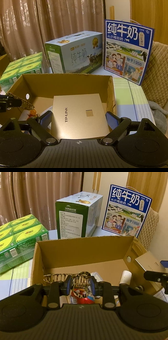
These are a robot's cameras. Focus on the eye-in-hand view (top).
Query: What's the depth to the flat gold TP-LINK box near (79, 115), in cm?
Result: Around 13.5 cm.
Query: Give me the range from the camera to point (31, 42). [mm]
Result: Around 1250 mm.
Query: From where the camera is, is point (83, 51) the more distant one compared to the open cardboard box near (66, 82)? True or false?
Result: True.
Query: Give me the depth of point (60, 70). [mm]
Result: Around 394 mm.
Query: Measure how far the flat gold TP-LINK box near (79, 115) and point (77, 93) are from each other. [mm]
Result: Around 210 mm.
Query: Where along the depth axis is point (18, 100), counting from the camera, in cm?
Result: Around 18.4 cm.
